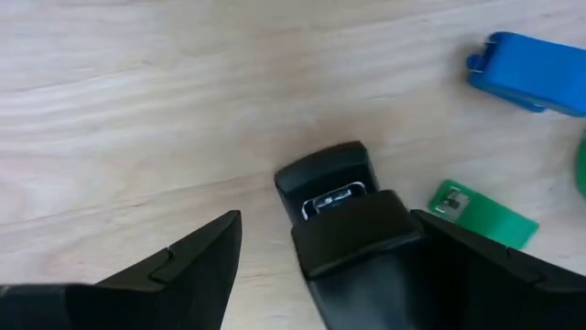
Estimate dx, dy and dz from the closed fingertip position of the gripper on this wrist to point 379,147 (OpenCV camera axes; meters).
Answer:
(0.023, -0.027, 0.007)

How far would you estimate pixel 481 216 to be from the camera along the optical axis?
0.368ft

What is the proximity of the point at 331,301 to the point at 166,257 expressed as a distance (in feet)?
0.14

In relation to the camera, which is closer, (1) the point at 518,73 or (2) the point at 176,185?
(1) the point at 518,73

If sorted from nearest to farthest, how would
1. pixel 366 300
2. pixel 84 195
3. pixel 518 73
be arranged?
pixel 366 300, pixel 518 73, pixel 84 195

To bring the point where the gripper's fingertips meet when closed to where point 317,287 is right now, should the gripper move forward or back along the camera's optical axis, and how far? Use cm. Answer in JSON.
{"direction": "back", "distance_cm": 3.5}

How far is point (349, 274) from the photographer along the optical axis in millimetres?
74

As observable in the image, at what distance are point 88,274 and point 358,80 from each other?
140 millimetres

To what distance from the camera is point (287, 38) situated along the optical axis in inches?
4.07

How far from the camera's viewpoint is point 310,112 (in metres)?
0.11

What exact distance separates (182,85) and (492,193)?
5.15 inches

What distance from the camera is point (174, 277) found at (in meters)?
0.06

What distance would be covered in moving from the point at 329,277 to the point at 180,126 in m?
0.08

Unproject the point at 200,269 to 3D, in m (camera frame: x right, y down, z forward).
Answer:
(-0.023, 0.025, 0.072)

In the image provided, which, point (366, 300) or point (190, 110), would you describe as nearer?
point (366, 300)

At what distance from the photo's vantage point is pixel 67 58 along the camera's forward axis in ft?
0.34

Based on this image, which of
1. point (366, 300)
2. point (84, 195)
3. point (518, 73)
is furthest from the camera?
point (84, 195)

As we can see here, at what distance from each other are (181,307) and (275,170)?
2.51 inches

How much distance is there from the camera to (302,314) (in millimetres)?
140

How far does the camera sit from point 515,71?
0.10 metres

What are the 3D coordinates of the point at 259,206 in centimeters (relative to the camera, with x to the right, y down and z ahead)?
(-1.5, 1.6, 12.2)

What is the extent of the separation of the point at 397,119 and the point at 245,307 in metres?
0.11

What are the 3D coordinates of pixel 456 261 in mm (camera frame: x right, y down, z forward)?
(43, 25, 79)

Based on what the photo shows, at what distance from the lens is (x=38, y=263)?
4.98 inches

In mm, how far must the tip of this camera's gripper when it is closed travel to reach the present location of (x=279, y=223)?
23

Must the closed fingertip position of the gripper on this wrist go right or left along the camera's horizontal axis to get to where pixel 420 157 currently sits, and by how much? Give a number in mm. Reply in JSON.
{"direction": "right", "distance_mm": 40}

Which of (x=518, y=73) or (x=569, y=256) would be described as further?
(x=569, y=256)
